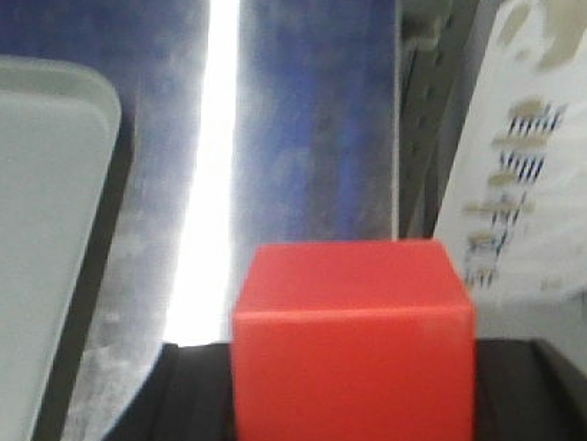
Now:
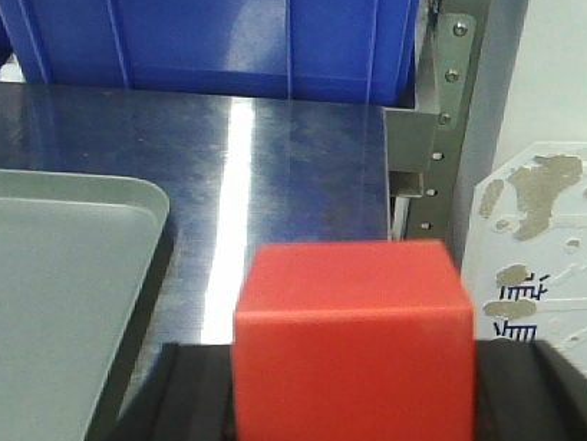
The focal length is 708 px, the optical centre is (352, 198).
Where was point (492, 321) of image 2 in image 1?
[499, 153]
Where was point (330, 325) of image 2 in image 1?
moved
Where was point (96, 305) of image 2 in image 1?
[34, 253]
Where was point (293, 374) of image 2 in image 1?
moved
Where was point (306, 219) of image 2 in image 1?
[295, 121]
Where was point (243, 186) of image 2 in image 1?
[217, 68]
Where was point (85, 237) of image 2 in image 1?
[17, 149]
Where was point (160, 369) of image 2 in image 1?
on the gripper
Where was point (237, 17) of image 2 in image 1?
out of view
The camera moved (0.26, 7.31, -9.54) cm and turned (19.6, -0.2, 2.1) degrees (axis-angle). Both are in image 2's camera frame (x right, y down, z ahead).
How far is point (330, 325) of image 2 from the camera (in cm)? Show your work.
Same point in image 1: it moved, so can't triangulate
Depth ≈ 9.2 cm
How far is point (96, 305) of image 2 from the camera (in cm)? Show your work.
Same point in image 1: (34, 253)
Lens distortion: small
Without the rotation = (34, 253) rotated by (-19.6, 0.2, -2.1) degrees = (14, 527)
Disparity in y = 527 − 305 = 222 px
Pixels from centre = 527 − 198 = 329 px
Depth = (focal length × move down − pixels from centre × move ahead) / disparity = (708 × 7.31 − 329 × (-9.54)) / 222 = (5175.48 − (-3138.66)) / 222 = 8314.14 / 222 = 37.5 cm
